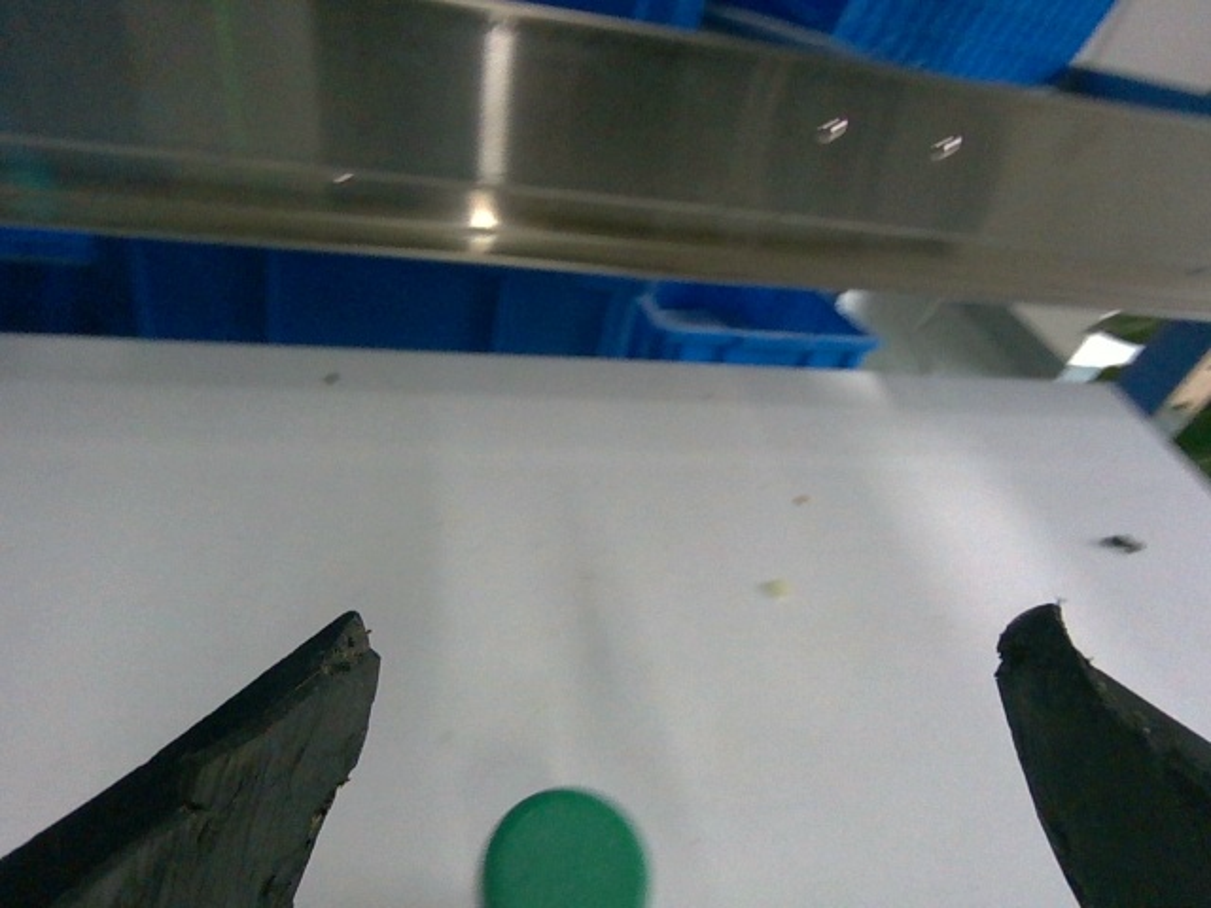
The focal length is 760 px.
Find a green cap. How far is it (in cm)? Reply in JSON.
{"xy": [564, 857], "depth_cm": 16.2}
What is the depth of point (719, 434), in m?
0.397
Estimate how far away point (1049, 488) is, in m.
0.424
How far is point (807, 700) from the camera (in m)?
0.292
